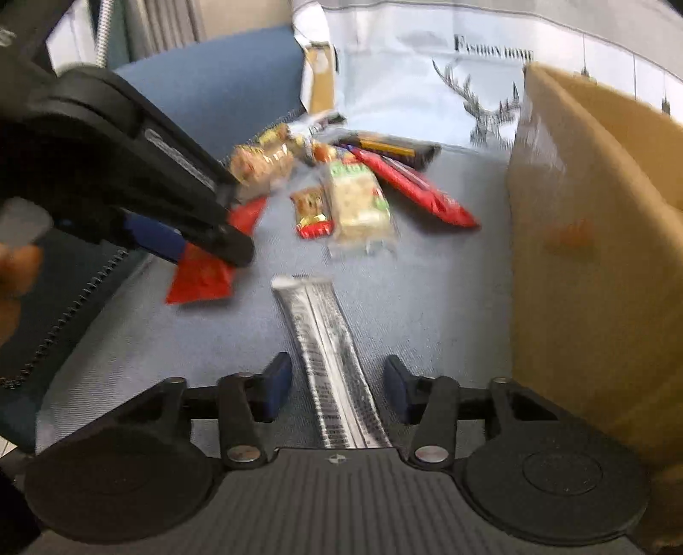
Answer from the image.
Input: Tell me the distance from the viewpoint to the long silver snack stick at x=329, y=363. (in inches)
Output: 5.9 inches.
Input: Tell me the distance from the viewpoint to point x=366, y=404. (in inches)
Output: 5.3 inches.
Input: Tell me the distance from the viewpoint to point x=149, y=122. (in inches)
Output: 2.9 inches.
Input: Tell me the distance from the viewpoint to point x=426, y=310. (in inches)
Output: 7.7 inches.
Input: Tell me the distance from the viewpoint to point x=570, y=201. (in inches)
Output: 4.6 inches.
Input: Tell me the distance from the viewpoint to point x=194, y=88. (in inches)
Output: 9.2 inches.
